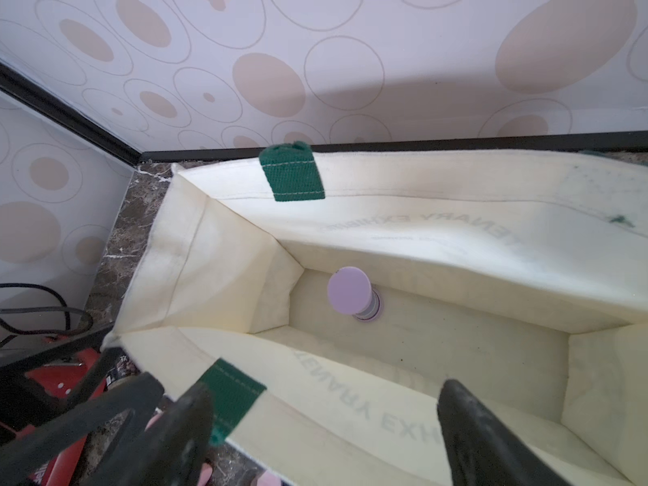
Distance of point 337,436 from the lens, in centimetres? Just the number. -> 15.3
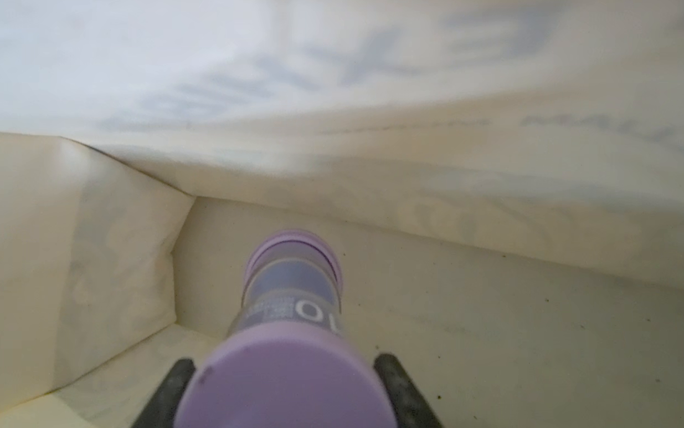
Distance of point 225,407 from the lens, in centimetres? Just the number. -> 7.0
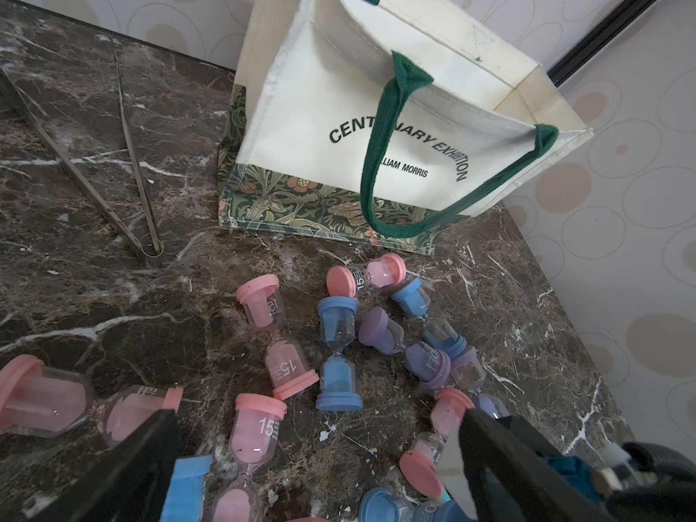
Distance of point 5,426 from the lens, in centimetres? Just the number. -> 14.8
